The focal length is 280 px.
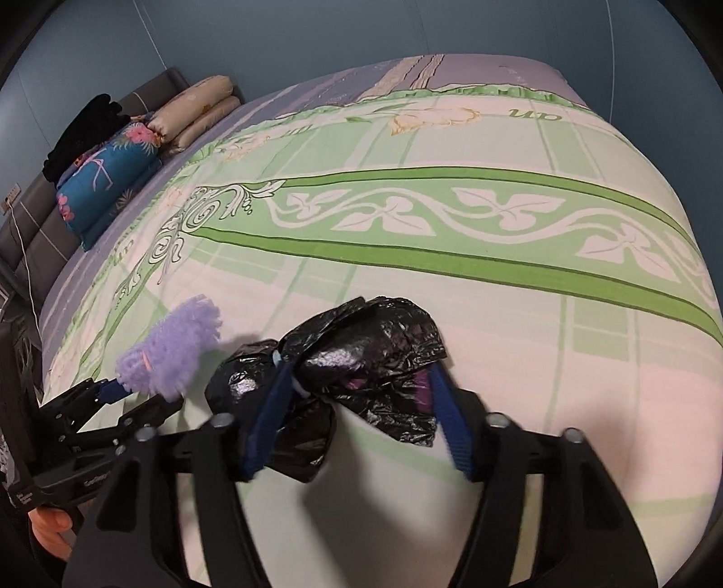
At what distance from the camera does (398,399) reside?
4.35 inches

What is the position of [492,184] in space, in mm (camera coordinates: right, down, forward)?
(93, -77, 169)

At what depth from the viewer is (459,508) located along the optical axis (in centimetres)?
8.2

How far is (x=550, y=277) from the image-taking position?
11.8 centimetres

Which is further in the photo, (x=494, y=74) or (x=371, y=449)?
(x=494, y=74)

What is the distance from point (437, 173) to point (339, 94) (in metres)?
0.698

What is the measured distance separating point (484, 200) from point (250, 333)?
18.1 centimetres

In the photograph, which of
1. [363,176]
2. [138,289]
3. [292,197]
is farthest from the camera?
[138,289]

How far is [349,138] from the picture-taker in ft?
0.954

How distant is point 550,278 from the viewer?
118mm

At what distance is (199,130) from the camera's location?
44.85 inches

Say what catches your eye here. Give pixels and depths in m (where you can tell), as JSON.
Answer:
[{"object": "wide bed", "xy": [519, 343], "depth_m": 0.109}, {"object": "grey padded headboard", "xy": [32, 225]}, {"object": "blue floral pillow", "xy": [105, 180]}, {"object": "lilac striped sheet", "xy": [406, 76], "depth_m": 0.624}]

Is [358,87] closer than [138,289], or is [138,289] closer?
[138,289]

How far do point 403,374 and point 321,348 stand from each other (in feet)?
0.118

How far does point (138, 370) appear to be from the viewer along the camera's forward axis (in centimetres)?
14.6

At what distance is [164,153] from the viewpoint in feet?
3.537

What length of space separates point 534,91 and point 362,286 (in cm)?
51.6

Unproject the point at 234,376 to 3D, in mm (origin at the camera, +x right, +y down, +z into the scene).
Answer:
(-60, 39, 119)
